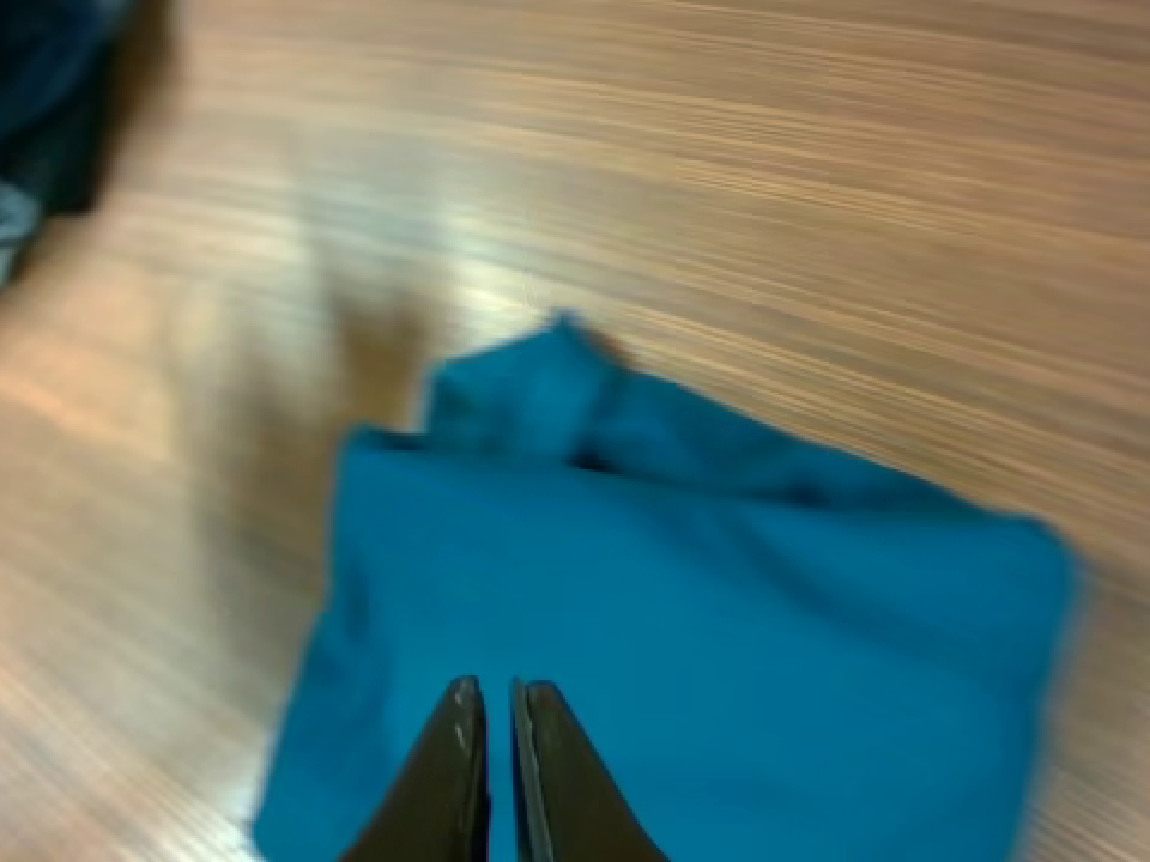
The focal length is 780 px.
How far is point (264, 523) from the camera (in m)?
0.370
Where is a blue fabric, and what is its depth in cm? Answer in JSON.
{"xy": [787, 618], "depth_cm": 22.9}
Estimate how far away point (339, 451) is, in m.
0.361
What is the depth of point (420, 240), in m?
0.364
